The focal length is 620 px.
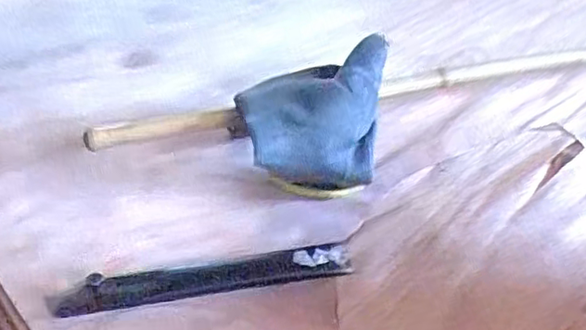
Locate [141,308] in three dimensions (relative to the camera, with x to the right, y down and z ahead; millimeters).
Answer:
(-82, 78, 338)

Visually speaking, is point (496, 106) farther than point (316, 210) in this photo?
Yes

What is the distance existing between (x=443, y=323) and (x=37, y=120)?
33.8 centimetres

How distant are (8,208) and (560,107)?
402 millimetres

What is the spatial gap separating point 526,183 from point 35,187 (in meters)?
0.321

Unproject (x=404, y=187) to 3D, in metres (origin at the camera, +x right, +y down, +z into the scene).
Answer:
(0.074, 0.015, 0.414)

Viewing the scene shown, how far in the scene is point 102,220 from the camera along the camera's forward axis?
1.297ft

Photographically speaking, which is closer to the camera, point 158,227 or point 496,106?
point 158,227

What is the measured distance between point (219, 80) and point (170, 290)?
27.4 cm

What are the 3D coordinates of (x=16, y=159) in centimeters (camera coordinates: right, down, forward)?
(-19.8, -0.4, 44.6)

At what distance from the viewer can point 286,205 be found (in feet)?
1.329

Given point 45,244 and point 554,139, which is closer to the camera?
point 45,244

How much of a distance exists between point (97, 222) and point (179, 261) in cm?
6.5

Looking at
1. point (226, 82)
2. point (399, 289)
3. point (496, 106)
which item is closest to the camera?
point (399, 289)

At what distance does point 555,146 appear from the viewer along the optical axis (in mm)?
419

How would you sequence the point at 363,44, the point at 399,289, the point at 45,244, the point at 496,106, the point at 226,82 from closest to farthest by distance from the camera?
the point at 399,289
the point at 45,244
the point at 363,44
the point at 496,106
the point at 226,82

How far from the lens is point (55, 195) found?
41.2 centimetres

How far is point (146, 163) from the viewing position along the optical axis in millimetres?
449

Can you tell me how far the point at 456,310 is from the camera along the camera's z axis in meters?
0.313

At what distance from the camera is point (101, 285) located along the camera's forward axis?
0.343 m

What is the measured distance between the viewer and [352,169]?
0.393 m

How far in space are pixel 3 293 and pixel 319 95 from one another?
220 mm

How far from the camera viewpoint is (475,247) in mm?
346
